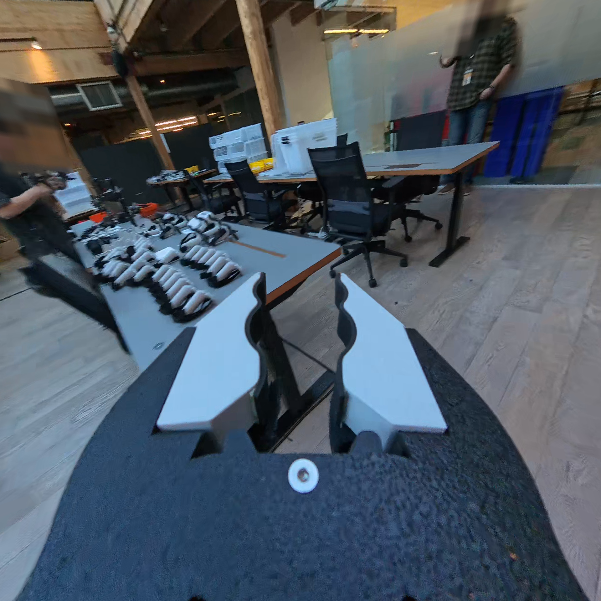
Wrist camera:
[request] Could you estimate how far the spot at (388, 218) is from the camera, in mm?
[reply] 1806 mm
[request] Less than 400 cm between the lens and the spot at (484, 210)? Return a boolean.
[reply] true
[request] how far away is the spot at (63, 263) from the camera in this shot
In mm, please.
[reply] 1232 mm
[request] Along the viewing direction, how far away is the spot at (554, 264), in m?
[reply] 1.785 m
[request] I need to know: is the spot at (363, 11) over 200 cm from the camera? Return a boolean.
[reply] true
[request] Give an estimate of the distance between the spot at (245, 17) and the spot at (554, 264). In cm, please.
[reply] 405.8 cm
